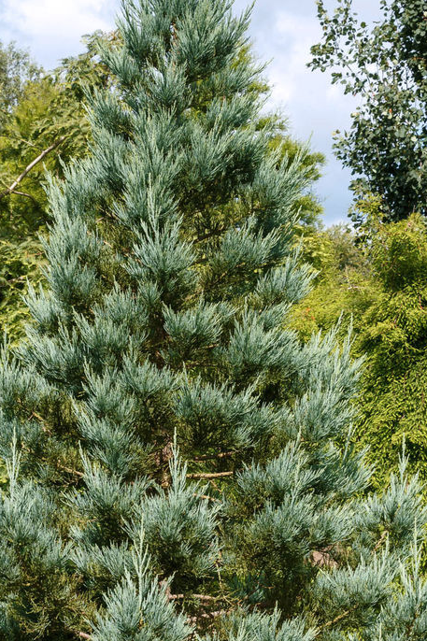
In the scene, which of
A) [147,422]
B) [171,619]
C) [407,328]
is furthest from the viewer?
[407,328]

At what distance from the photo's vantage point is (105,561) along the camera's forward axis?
4105mm

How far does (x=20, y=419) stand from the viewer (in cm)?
472

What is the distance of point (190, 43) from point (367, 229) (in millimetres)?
6565

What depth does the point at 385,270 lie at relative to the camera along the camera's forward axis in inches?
385

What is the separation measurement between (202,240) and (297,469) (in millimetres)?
1599

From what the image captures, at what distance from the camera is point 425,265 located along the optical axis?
9490 millimetres

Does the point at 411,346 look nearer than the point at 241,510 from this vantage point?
No

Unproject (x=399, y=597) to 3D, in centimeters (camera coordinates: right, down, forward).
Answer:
(95, 141, 432)

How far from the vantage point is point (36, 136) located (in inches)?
347

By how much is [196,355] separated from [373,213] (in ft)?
21.7

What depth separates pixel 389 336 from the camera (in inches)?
364

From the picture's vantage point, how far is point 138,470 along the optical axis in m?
4.45

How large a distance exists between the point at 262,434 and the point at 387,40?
403 inches

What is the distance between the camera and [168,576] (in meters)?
4.26

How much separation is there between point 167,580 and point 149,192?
2018mm

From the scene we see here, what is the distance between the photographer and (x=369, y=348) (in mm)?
9661

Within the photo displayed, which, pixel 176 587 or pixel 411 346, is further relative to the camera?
pixel 411 346

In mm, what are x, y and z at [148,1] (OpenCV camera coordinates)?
(-389, -1879, 5270)

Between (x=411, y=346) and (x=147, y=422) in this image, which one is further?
(x=411, y=346)

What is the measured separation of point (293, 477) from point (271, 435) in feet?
1.20

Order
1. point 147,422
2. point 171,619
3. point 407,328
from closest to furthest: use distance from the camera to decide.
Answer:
point 171,619, point 147,422, point 407,328

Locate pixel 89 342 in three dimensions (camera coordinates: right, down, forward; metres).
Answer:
(-0.66, 0.12, 4.57)
